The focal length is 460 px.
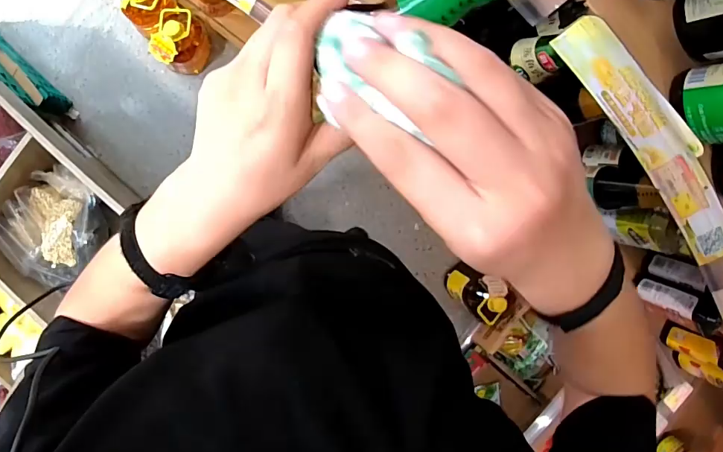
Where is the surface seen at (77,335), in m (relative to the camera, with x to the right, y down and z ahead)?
(-0.221, 0.089, 0.304)

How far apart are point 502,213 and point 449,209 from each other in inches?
0.86

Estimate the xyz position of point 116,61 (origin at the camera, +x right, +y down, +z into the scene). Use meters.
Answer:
(-0.850, -0.594, 1.383)

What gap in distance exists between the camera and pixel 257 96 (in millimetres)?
244

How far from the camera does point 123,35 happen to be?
4.511ft

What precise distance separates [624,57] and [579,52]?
0.040 metres

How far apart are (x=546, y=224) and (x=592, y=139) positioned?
23.39 inches

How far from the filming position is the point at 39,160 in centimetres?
81.5

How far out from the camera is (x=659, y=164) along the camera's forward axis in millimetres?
362

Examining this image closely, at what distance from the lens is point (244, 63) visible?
9.95 inches

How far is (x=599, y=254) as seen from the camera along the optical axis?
0.240 m

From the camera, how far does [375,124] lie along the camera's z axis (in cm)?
19.1

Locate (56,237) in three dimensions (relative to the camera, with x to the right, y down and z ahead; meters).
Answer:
(-0.652, 0.026, 0.832)

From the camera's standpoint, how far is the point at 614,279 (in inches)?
10.36

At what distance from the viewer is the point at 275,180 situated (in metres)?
0.272

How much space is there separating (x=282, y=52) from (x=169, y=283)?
0.195 metres
